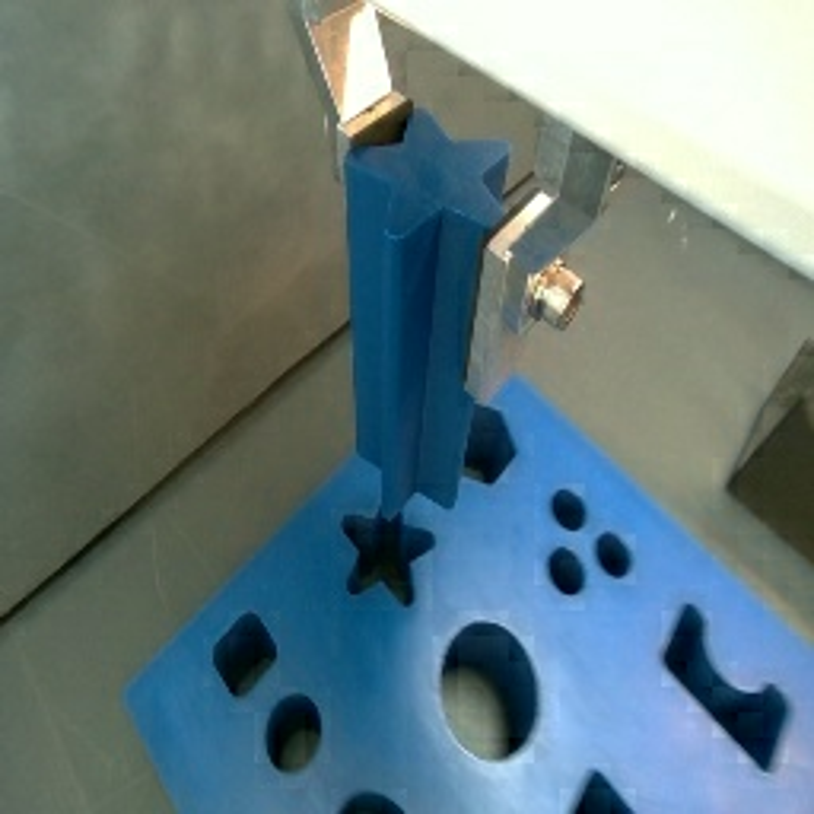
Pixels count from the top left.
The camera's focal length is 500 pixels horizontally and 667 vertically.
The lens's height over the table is 267 millimeters.
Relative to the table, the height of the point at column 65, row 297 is 77 millimeters.
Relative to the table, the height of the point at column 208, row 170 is 91 millimeters.
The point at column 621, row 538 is 49 millimeters above the table.
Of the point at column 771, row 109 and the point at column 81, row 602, the point at column 771, row 109 is higher.
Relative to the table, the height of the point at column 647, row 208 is 0 millimeters.
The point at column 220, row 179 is 86 millimeters above the table.
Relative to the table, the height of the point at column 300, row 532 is 49 millimeters.
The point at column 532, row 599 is 49 millimeters above the table.
